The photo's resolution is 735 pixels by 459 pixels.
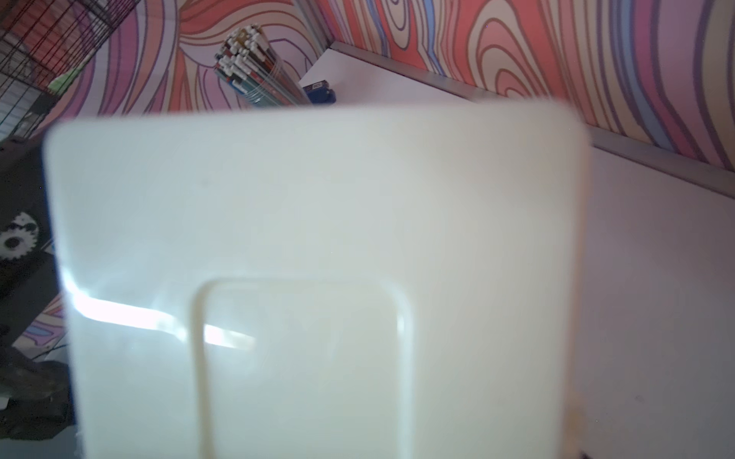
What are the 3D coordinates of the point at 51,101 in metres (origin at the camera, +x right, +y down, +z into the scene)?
(-0.509, -0.198, 0.428)

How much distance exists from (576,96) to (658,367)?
260mm

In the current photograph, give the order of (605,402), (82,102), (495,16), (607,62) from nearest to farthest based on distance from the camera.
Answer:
(605,402) → (607,62) → (495,16) → (82,102)

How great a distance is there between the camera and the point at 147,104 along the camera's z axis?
0.511 m

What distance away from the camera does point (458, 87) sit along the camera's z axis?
0.405 m

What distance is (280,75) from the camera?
380 millimetres

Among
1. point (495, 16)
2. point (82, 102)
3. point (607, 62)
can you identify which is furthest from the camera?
point (82, 102)

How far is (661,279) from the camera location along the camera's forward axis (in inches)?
9.00

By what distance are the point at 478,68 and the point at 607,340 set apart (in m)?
0.334

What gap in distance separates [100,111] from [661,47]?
0.786 m

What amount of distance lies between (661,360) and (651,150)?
0.196 meters

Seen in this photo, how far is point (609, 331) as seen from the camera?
22.9 centimetres

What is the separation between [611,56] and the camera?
0.244m

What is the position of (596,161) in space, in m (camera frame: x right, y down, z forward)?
(0.273, -0.071, 0.291)

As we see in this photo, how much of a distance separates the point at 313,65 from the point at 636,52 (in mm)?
554

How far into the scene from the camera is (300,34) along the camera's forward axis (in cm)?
60.5

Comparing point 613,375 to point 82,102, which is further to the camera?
point 82,102

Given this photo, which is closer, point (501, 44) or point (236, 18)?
point (501, 44)

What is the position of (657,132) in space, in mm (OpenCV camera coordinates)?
(304, -90, 259)

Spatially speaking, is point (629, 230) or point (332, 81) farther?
point (332, 81)

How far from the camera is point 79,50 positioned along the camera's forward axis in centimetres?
43.1

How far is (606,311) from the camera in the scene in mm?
235

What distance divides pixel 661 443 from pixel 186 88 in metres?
0.800
